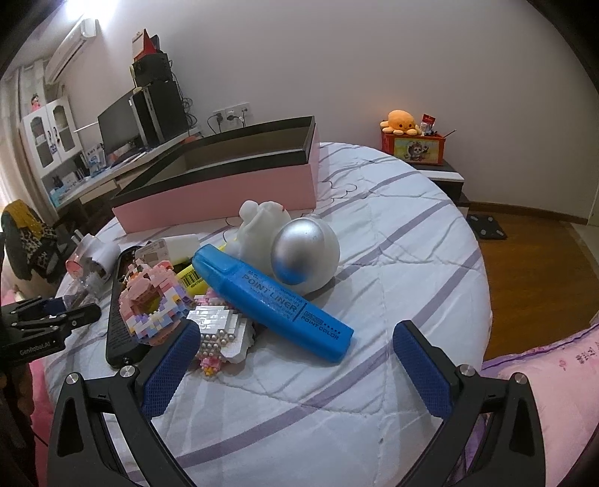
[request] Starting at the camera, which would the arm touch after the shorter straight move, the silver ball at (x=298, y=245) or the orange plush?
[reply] the silver ball
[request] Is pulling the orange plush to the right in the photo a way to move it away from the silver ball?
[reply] yes
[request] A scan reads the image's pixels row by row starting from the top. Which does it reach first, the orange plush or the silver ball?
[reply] the orange plush
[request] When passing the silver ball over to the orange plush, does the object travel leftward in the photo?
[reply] no
